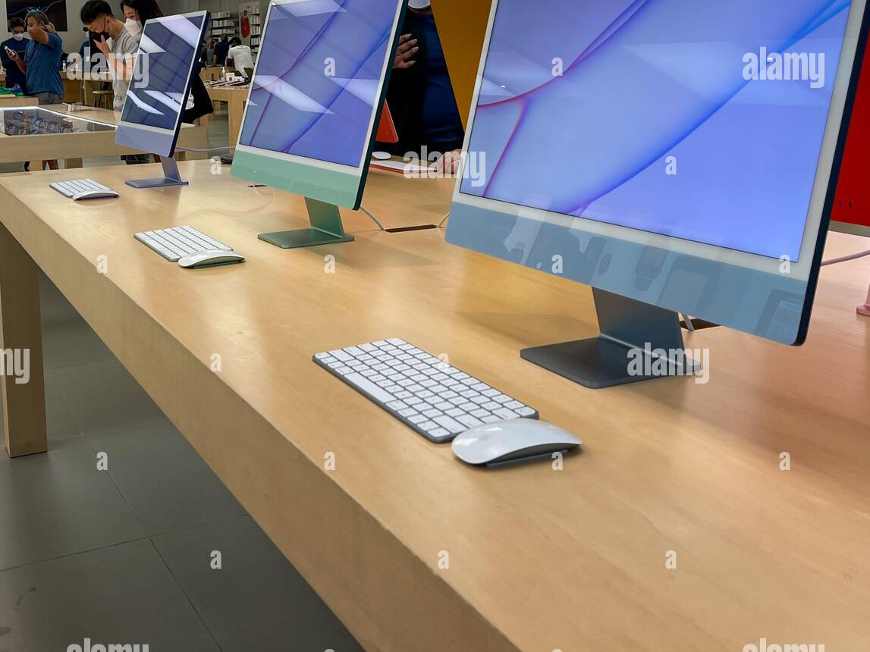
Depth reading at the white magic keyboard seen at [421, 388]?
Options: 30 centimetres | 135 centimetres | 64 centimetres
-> 135 centimetres
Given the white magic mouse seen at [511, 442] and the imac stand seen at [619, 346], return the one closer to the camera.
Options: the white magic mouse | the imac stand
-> the white magic mouse
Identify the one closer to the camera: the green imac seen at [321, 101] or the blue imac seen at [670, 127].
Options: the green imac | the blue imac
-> the blue imac
